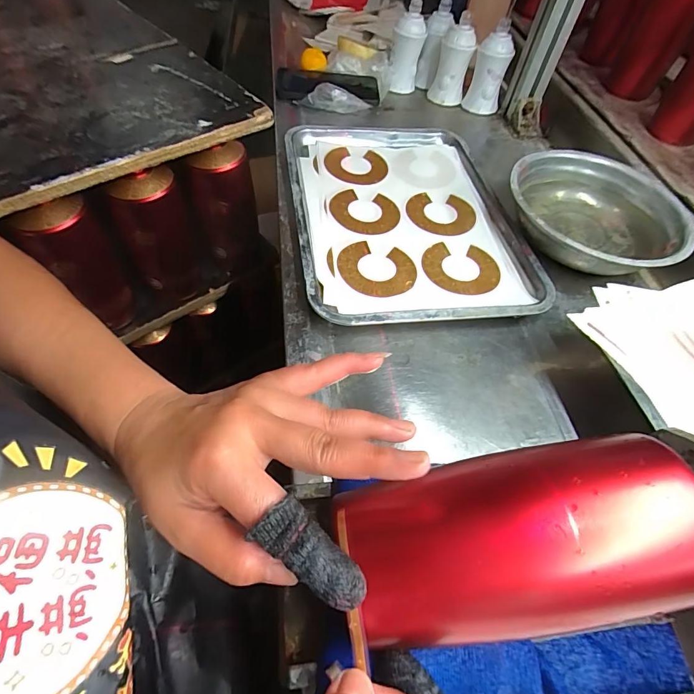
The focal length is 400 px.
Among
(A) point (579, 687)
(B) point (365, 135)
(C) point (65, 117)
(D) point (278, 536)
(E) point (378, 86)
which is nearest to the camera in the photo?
(D) point (278, 536)

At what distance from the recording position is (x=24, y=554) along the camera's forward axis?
0.161m

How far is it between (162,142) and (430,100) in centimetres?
49.5

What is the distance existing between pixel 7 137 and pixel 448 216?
0.476 meters

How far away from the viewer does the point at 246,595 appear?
0.286 metres

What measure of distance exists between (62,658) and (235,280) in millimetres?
508

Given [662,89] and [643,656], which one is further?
[662,89]

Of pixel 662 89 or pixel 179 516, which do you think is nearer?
pixel 179 516

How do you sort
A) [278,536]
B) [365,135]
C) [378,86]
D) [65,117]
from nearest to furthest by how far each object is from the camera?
[278,536], [65,117], [365,135], [378,86]

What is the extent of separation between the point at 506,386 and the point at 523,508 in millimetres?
191

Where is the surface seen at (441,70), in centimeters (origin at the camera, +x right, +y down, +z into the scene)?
(15.4, -45.3, 66.0)

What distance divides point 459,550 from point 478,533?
12 millimetres

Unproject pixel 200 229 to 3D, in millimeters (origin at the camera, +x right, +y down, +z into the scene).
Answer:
(-192, -154, 521)

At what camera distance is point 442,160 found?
1.851 ft

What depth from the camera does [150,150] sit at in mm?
383

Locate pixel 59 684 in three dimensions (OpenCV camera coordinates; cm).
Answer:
(-11.7, 13.7, 16.1)

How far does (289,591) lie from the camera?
24.4cm

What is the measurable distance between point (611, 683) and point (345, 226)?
0.439 m

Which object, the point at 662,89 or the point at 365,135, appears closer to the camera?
the point at 365,135

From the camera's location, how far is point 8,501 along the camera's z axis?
0.526 ft

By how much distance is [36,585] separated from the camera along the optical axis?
0.536 ft

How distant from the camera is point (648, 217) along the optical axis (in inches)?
19.36

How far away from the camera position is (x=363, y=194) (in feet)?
1.662
